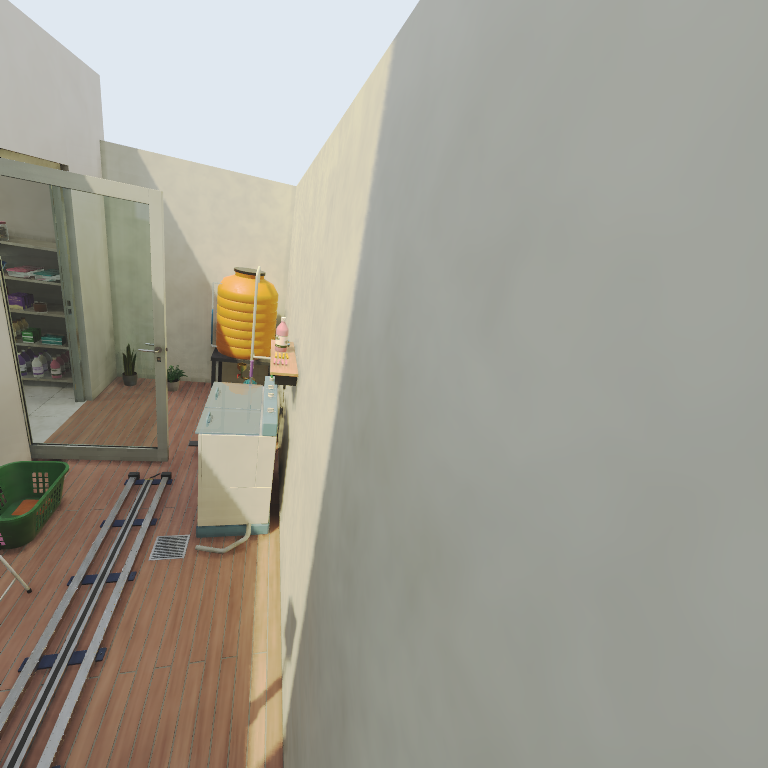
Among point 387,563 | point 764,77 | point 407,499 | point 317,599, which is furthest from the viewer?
point 317,599

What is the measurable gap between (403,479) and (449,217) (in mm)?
359

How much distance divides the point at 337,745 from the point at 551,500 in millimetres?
870

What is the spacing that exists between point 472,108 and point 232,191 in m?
4.404

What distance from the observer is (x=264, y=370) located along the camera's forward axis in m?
4.921

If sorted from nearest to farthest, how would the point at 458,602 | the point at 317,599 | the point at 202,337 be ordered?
the point at 458,602 < the point at 317,599 < the point at 202,337

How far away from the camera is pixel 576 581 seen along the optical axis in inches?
9.54

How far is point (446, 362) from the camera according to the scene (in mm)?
437

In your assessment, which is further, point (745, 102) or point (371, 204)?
point (371, 204)

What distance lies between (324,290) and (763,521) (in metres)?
1.415

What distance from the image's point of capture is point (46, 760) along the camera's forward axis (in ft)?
4.649

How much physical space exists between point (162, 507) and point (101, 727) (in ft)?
4.457

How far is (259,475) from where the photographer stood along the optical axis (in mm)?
2472

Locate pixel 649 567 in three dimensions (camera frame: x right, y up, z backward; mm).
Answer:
(143, -99, -199)

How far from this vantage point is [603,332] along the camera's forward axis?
0.237m

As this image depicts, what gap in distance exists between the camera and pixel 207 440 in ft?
7.471

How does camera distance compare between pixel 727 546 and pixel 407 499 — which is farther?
pixel 407 499

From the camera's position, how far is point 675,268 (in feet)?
0.648

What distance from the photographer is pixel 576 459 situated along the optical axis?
25.0 cm

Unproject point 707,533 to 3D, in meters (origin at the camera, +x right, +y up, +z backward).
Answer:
(0.154, -0.071, -0.175)

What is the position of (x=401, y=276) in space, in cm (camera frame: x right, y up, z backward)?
(2.9, 17.8, -60.9)

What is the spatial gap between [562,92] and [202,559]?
2.833m

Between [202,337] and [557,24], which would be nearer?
[557,24]
